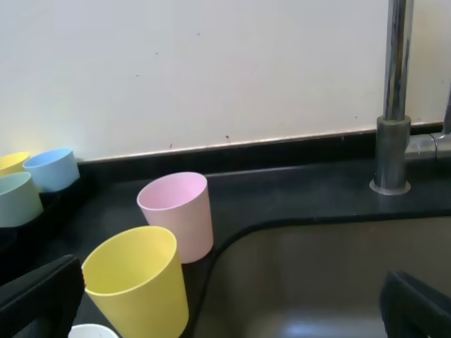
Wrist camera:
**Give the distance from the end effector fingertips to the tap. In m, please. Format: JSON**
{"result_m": 0.335}

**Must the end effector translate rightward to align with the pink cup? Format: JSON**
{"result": false}

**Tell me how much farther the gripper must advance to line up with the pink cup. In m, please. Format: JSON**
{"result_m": 0.174}

